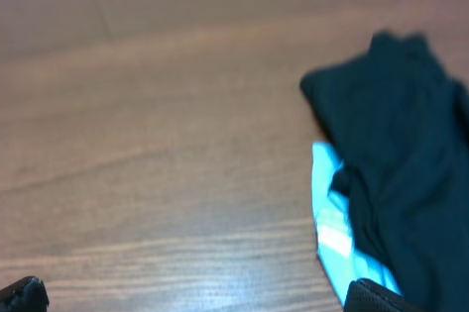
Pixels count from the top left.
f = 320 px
Q1. What's the distance from my viewpoint to the black cloth near column 426, row 177? (Unit: centimetres)
A1. 29.2 cm

Q2. Which direction and how far sideways to align the fingertips with the black cloth near column 426, row 177? (Unit: centimetres)
A2. Right 21.1 cm

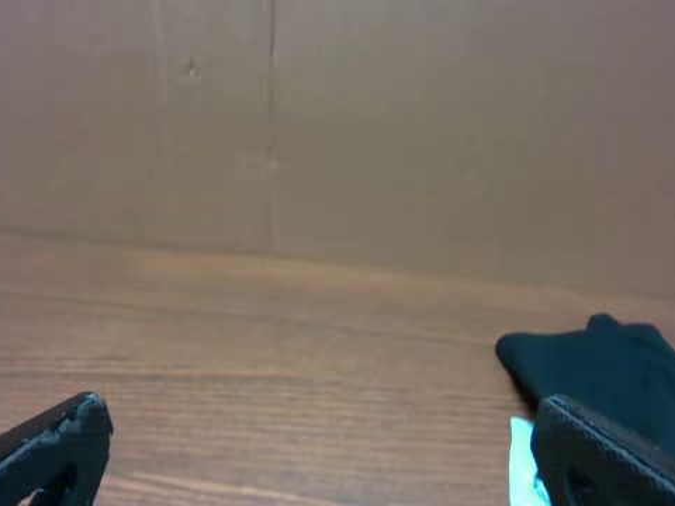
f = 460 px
Q3. What's the distance from my viewpoint to the black cloth near column 611, row 364? (Unit: centimetres)
A3. 39.8 cm

Q4. Which direction and how far sideways to align the fingertips with the black cloth near column 611, row 364? (Unit: centimetres)
A4. Right 25.4 cm

